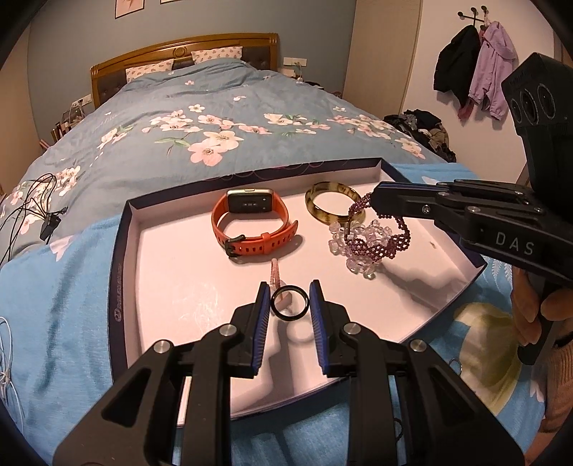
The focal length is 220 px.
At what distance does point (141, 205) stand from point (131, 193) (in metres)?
0.195

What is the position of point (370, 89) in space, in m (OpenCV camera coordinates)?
(0.835, -1.444, 1.799)

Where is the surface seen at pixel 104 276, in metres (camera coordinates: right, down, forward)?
(-0.161, 0.039, 0.140)

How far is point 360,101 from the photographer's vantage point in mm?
2012

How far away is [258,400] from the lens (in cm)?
10.1

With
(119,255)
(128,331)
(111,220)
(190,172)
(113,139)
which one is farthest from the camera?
(113,139)

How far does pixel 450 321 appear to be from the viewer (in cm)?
14.1

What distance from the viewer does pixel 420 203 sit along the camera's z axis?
107 millimetres

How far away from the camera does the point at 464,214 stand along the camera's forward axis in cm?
7.5

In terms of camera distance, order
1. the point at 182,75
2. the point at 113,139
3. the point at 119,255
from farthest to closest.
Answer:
the point at 182,75, the point at 113,139, the point at 119,255

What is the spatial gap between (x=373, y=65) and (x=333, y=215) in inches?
91.30

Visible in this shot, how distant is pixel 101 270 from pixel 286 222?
0.176 meters

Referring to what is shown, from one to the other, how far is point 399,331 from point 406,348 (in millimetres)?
87

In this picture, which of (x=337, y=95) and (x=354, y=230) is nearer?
(x=354, y=230)

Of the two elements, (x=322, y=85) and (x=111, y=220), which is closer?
(x=111, y=220)

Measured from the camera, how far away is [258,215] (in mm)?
207

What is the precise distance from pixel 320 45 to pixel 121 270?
8.464ft

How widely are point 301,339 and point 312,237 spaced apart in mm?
92

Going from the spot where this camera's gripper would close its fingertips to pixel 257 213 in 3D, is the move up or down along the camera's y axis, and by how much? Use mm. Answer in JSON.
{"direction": "up", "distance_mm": 52}

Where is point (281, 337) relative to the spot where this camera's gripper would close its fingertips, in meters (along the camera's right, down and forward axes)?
(-0.004, 0.034, 0.001)

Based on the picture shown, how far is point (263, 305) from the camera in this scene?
0.099 m

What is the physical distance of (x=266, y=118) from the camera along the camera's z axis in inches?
27.49

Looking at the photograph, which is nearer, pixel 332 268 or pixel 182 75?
pixel 332 268

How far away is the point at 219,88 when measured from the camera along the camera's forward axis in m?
1.064

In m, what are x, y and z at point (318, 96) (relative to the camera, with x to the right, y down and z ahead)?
(0.152, -0.689, 0.971)

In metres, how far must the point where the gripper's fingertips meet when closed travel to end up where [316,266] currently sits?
0.049

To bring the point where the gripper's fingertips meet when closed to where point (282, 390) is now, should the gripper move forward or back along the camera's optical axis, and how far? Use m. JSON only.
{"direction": "back", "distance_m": 0.023}
